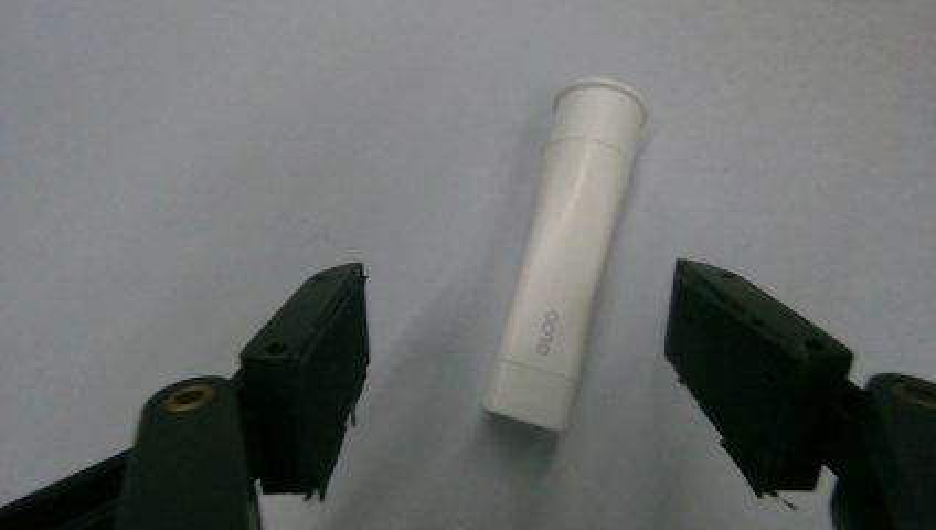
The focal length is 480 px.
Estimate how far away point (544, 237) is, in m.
0.116
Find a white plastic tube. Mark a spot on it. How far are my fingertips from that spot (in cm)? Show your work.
Where the fingertips would meet: at (509, 297), depth ≈ 11.4 cm
White plastic tube: at (590, 151), depth ≈ 12.1 cm
Forward = object depth − fingertip depth = 12.1 − 11.4 = 0.7 cm
Right of the fingertips ≈ 2.1 cm
Down from the fingertips ≈ -3.6 cm
Distance = √(forward² + right² + down²) = √(0.7² + 2.1² + (-3.6)²) = 4.2 cm
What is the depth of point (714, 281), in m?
0.086
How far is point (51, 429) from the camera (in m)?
0.131
